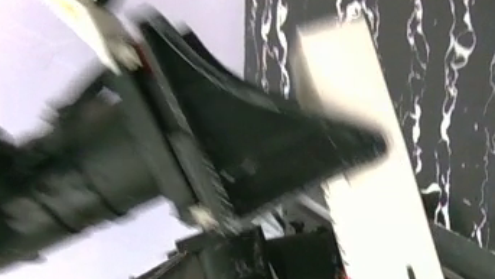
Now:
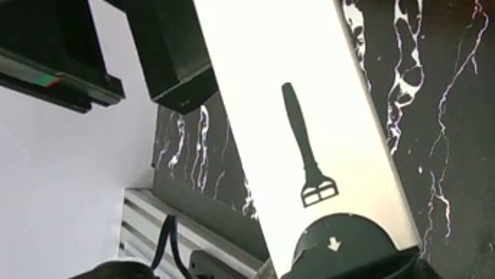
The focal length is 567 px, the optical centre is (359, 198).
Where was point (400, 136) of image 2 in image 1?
[457, 95]
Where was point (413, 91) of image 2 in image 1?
[466, 54]
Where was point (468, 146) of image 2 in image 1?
out of view
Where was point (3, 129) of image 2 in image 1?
hidden
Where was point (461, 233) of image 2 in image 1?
out of view
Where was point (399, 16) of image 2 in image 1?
out of view
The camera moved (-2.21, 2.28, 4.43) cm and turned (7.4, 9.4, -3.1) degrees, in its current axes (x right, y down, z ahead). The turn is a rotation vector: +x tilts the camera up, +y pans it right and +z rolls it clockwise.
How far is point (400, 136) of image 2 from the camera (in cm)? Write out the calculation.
Same point in image 1: (457, 95)
Lens distortion: small
Without the rotation = (457, 95) rotated by (-7.4, -9.4, 3.1) degrees = (366, 173)
Shift in y = 173 − 136 = 37 px
Pixels from centre = 173 − 198 = -25 px
Depth = (focal length × move down − pixels from centre × move ahead) / shift = (567 × 2.28 − (-25) × 4.43) / 37 = (1292.76 − (-110.75)) / 37 = 1403.51 / 37 = 37.9 cm
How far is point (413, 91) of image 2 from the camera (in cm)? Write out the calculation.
Same point in image 1: (466, 54)
Lens distortion: small
Without the rotation = (466, 54) rotated by (-7.4, -9.4, 3.1) degrees = (376, 135)
Shift in y = 135 − 91 = 44 px
Pixels from centre = 135 − 198 = -63 px
Depth = (focal length × move down − pixels from centre × move ahead) / shift = (567 × 2.28 − (-63) × 4.43) / 44 = (1292.76 − (-279.09)) / 44 = 1571.85 / 44 = 35.7 cm
